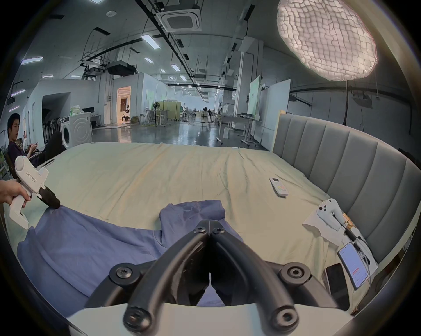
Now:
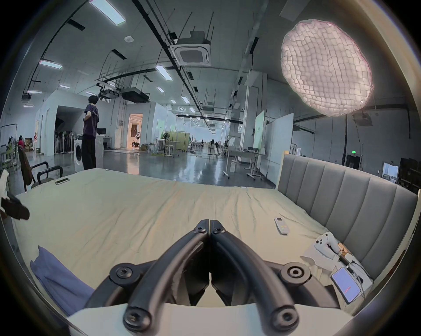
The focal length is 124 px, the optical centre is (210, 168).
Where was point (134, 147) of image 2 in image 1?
[124, 121]
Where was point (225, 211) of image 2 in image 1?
[213, 169]
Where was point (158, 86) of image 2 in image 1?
[145, 56]
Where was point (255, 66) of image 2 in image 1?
[250, 32]
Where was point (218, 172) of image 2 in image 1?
[212, 138]
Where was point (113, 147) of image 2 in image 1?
[103, 124]
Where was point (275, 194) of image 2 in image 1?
[270, 156]
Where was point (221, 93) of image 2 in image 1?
[213, 59]
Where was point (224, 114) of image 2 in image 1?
[217, 81]
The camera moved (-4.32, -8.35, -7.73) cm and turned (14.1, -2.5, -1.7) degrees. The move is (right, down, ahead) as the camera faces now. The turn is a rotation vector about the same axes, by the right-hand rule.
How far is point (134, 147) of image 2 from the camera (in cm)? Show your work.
Match in image 1: (124, 121)
Lens distortion: too large to triangulate
Depth by eye ≈ 669.1 cm
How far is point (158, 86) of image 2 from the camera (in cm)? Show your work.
Match in image 1: (145, 56)
Lens distortion: too large to triangulate
Depth by eye ≈ 615.0 cm
